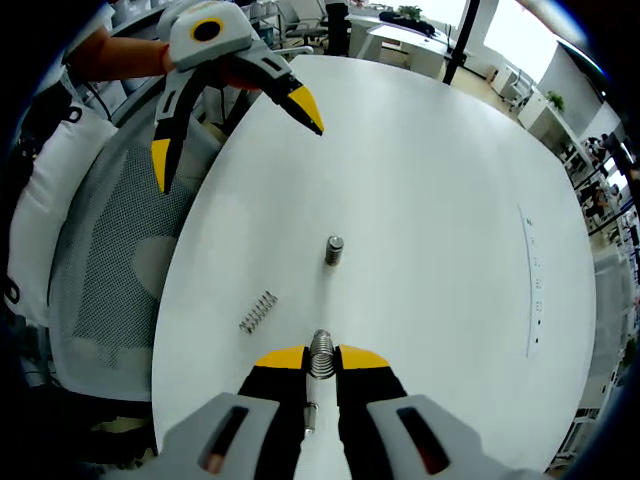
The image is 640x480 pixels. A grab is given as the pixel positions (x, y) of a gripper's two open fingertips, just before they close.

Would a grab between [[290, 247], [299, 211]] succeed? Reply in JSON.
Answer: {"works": false, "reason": "misses"}

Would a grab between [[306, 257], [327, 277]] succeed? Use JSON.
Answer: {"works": false, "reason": "misses"}

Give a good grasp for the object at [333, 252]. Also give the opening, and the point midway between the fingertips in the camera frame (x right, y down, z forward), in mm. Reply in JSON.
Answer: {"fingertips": [[324, 243], [343, 263]], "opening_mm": 29, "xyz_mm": [10, 5, 212]}

